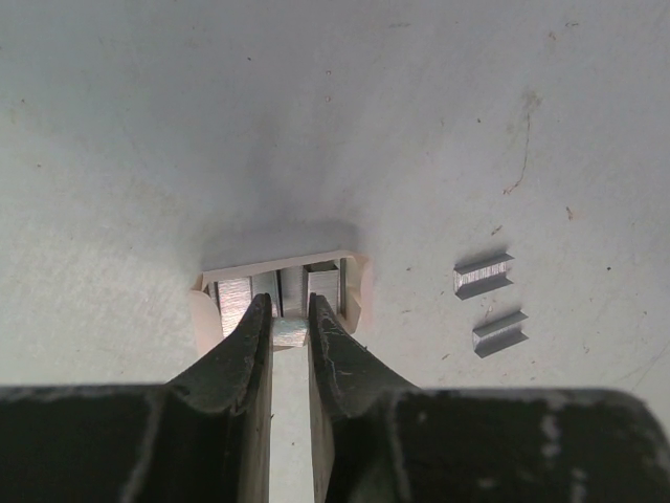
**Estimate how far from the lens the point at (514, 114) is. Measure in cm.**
Around 18 cm.

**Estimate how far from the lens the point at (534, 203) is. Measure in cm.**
Around 20 cm.

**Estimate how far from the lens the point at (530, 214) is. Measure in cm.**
Around 20 cm.

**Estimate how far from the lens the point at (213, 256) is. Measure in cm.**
Around 16 cm.

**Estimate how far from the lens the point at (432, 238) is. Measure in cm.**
Around 19 cm.

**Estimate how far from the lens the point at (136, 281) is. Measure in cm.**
Around 15 cm.

